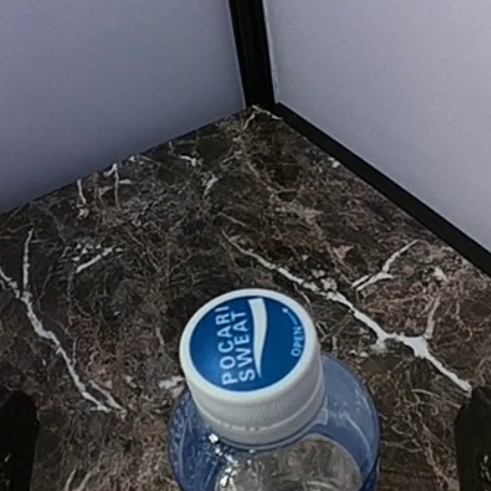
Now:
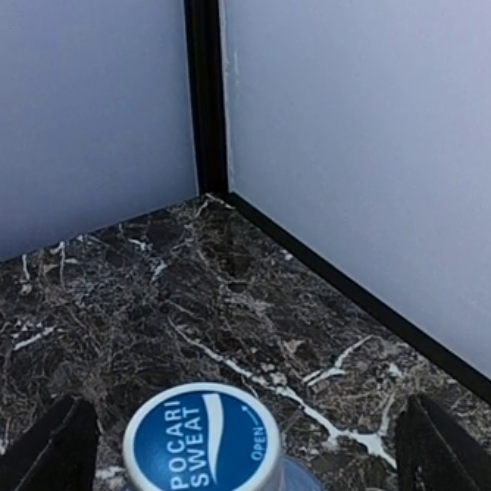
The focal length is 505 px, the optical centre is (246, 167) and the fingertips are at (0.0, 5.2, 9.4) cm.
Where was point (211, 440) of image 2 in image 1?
[256, 340]
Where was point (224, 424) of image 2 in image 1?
[267, 324]
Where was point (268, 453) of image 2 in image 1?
[306, 349]
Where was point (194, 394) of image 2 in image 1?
[241, 299]
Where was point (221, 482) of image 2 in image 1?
[265, 376]
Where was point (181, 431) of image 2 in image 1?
[230, 333]
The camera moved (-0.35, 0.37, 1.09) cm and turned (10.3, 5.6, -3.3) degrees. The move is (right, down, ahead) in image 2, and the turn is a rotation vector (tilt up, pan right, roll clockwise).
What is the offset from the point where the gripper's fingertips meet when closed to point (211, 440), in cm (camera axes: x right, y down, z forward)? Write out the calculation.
In image 1: (256, 340)
Lens distortion: too large to triangulate
Depth ≈ 8.2 cm
Right of the camera ≈ -0.6 cm
Down from the camera ≈ 5.0 cm
Offset = (right, down, depth) - fingertips = (-0.6, 5.0, 8.2) - (0.0, 5.2, 9.4) = (-0.6, -0.2, -1.2) cm
Between the fingers? yes
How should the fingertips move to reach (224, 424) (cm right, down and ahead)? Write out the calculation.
In image 1: (267, 324)
Lens distortion: too large to triangulate
Depth ≈ 8.6 cm
Right of the camera ≈ -0.4 cm
Down from the camera ≈ 4.8 cm
Offset = (right, down, depth) - fingertips = (-0.4, 4.8, 8.6) - (0.0, 5.2, 9.4) = (-0.4, -0.4, -0.8) cm
Between the fingers? yes
